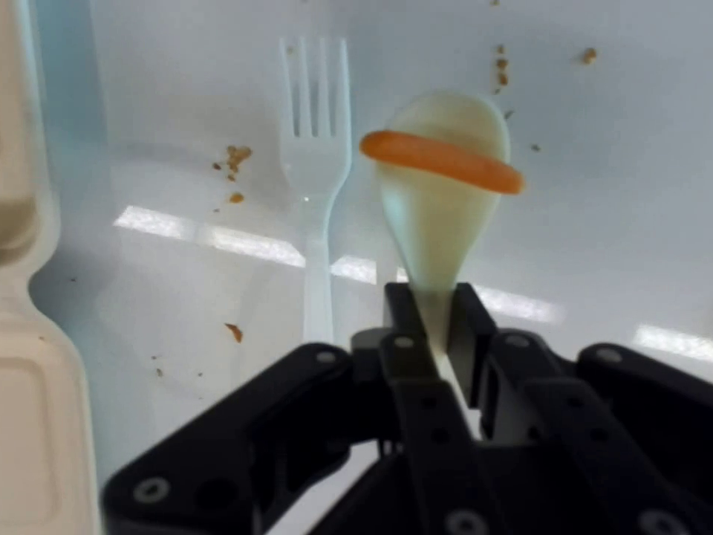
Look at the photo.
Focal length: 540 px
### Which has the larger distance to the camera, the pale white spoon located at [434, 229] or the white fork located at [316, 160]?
the white fork

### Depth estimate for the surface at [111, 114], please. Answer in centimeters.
20.0 centimeters

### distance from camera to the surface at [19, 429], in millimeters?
238 millimeters

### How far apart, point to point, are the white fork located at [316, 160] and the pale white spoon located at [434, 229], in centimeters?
6.2 centimeters

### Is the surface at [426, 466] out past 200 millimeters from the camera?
no

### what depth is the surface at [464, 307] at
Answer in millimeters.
152 millimeters

